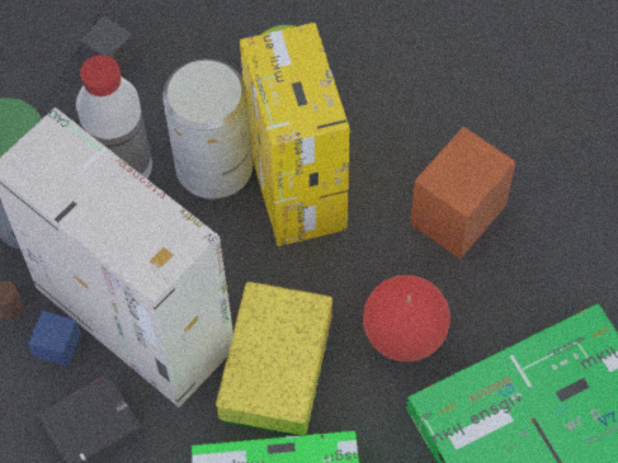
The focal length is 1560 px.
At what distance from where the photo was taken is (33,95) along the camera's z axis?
212.4 cm

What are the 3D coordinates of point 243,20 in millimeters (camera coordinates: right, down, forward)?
(-59, -190, 1403)

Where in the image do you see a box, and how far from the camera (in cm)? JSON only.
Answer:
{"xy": [297, 133], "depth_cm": 115.5}

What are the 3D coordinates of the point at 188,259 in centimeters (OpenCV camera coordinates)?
(-8.3, 1.9, 107.0)

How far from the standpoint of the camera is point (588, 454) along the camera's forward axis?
118.5cm

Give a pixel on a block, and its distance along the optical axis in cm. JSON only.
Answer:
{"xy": [55, 338], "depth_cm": 123.3}

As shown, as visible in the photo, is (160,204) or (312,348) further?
(312,348)

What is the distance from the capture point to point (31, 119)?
119.1 cm

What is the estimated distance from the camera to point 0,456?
122.0 centimetres

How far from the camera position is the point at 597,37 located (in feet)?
4.564

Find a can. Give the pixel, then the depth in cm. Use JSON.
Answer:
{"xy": [208, 128], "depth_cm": 121.5}

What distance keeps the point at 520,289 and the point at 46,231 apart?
0.399 meters

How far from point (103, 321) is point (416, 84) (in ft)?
1.194

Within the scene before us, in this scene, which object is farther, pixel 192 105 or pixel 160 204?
pixel 192 105

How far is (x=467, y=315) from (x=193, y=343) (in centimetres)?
23.9

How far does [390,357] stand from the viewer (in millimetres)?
1224

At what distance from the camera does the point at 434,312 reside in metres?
1.209

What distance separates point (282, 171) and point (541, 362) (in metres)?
0.253

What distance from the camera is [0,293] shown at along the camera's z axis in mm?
1247
